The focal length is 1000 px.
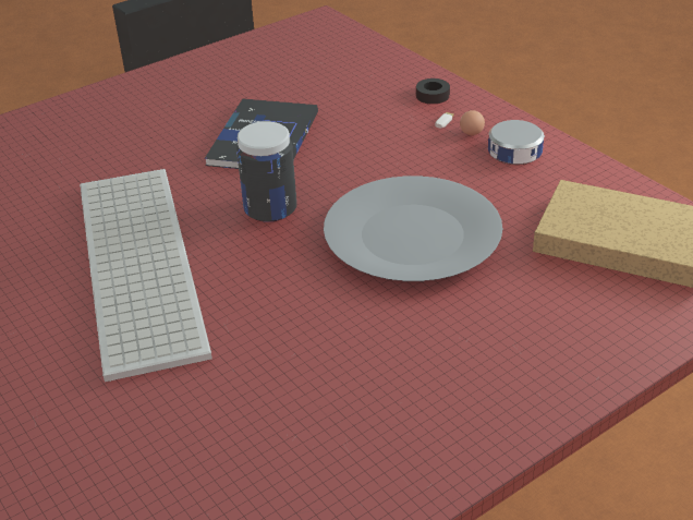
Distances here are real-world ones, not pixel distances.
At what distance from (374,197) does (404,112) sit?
0.899 feet

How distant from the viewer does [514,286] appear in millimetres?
1313

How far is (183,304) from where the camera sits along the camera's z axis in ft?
4.20

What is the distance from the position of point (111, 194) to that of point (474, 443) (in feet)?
2.27

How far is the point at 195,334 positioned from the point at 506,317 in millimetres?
390

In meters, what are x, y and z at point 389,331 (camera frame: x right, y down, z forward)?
(0.054, 0.090, 1.251)

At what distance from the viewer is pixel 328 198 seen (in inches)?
58.60

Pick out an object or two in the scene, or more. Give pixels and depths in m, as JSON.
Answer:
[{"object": "keyboard", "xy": [141, 277], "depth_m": 1.333}, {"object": "plate", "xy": [413, 228], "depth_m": 1.415}, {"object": "jar", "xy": [266, 171], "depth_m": 1.387}]

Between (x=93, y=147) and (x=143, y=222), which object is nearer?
(x=143, y=222)

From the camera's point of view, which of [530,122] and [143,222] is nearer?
[143,222]

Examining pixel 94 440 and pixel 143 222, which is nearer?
pixel 94 440

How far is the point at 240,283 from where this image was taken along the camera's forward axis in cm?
133.7

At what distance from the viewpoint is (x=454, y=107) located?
169.1 centimetres

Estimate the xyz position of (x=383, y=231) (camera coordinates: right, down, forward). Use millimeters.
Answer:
(52, -40, 1412)

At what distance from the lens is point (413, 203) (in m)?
1.46

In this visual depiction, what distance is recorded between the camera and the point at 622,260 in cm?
131.6

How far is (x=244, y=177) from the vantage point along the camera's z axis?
1.41 m

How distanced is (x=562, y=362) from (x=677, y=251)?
24.3 cm
